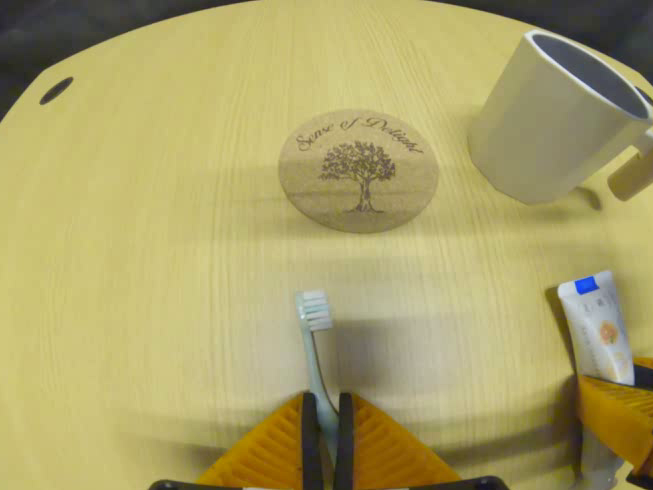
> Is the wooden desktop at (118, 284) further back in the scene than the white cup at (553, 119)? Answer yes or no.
yes
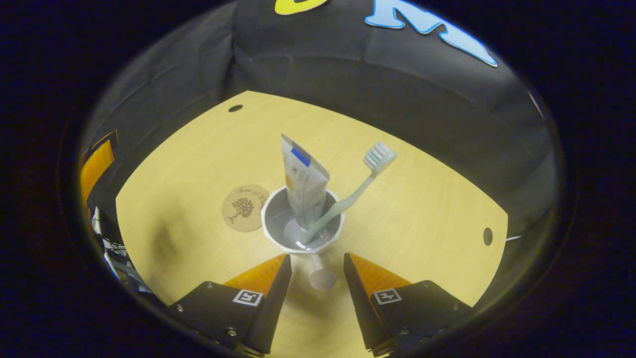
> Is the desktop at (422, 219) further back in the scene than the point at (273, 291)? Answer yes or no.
yes
